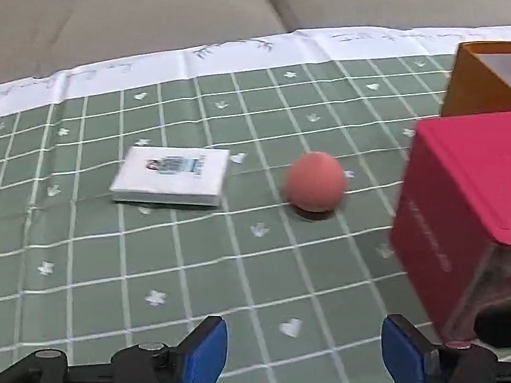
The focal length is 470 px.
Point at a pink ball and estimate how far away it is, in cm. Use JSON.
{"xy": [315, 189], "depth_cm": 38.0}
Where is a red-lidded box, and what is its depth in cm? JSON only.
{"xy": [495, 186], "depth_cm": 26.7}
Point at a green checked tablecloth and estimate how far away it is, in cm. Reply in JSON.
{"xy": [49, 247], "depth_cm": 35.9}
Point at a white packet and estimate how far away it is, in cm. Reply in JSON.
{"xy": [172, 184], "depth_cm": 39.0}
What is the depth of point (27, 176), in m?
0.417
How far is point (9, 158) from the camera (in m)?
0.438
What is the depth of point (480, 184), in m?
0.266
